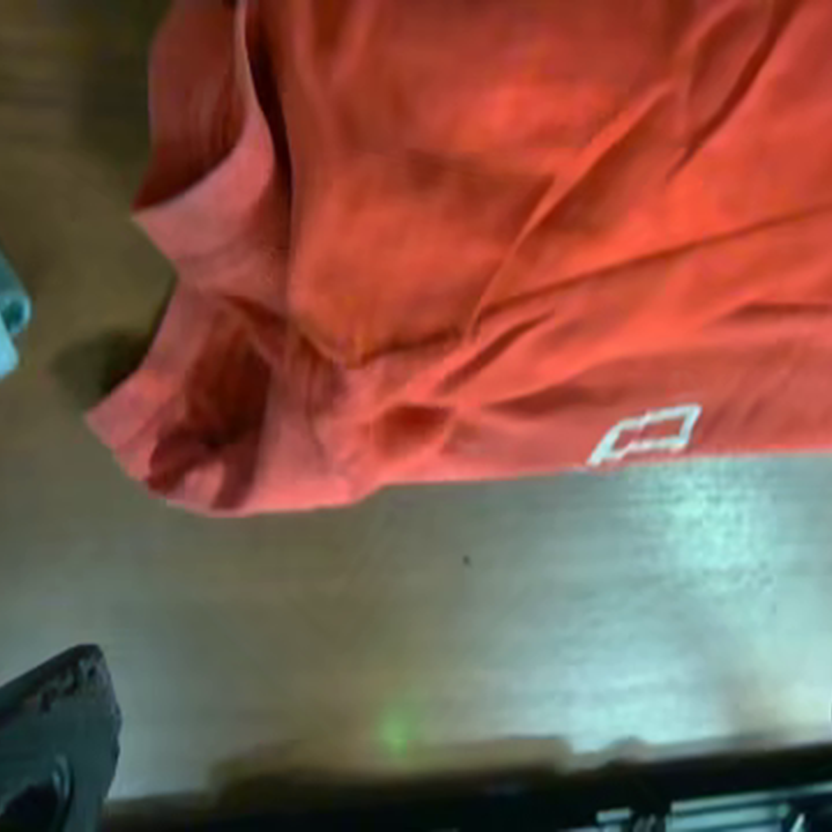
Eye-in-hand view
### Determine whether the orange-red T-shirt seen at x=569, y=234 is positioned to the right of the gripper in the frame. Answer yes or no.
yes

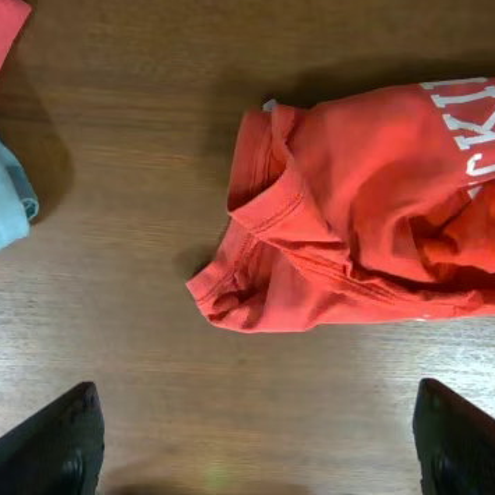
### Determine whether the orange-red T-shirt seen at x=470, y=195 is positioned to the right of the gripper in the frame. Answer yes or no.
yes

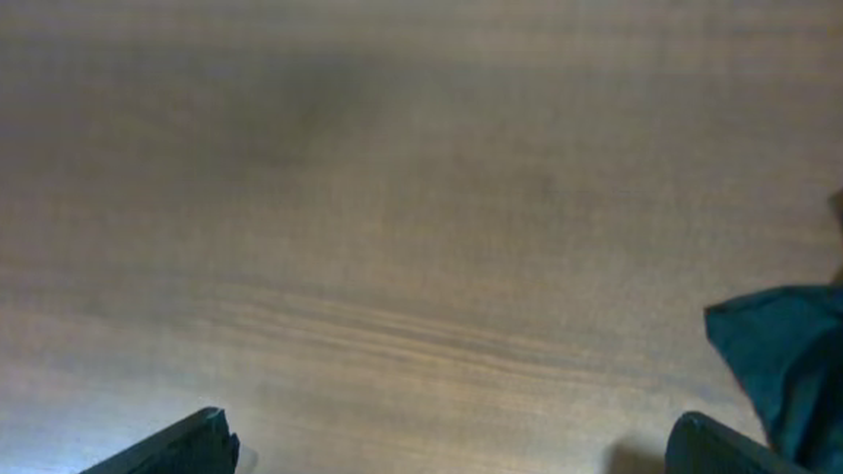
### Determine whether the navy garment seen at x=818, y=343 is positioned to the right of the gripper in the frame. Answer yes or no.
yes

